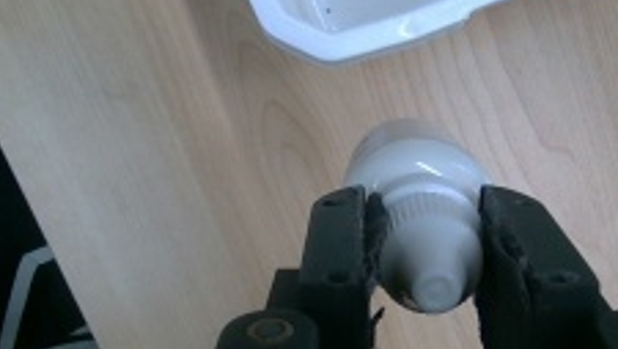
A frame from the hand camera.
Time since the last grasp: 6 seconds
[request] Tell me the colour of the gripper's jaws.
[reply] Black.
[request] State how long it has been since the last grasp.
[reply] 6 seconds.
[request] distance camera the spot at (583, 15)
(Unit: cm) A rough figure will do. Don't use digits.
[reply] twenty-seven centimetres
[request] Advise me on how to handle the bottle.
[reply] Grip it firmly but gently around its sides, and avoid squeezing hard in case its contents leak out.
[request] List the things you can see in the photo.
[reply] A white bottle held between black gripper jaws, part of a white plastic container, and a wooden surface.
